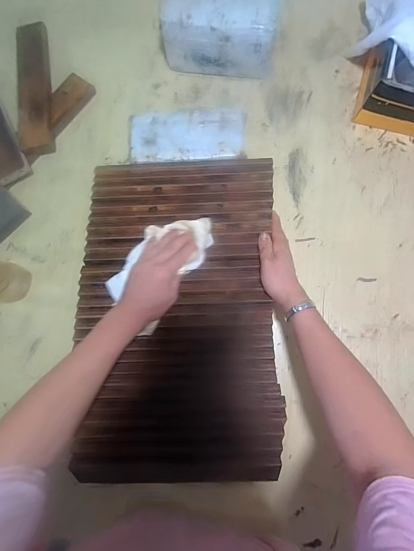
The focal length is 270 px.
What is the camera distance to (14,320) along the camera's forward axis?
48.4 centimetres

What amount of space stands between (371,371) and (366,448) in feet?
0.661

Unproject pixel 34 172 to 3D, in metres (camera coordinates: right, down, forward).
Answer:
(-0.341, -0.205, 0.528)

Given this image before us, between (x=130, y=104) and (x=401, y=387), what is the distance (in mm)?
732

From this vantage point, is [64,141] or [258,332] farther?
[64,141]

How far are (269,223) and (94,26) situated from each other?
0.609m

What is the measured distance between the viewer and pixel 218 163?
466 millimetres

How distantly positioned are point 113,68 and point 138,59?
0.057 m

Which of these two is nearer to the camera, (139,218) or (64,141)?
(139,218)

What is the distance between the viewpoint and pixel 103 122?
54.3cm

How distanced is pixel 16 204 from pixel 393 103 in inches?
28.27

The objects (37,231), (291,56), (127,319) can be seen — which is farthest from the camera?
(291,56)

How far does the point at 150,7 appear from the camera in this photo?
60.0cm

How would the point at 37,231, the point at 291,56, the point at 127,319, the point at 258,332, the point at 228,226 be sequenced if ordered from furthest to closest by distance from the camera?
the point at 291,56 > the point at 37,231 > the point at 228,226 > the point at 258,332 > the point at 127,319

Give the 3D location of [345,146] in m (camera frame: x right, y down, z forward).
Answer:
(0.272, -0.254, 0.524)

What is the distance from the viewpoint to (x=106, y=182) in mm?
463

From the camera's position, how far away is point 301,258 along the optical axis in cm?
49.1

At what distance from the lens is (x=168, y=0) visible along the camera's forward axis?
467 millimetres

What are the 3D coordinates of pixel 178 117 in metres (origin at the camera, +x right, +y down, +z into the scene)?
(-0.050, -0.279, 0.470)

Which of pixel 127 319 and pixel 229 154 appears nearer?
pixel 127 319

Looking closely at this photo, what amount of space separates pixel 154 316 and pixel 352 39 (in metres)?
0.692

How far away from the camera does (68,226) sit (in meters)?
0.511

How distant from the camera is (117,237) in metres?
0.452
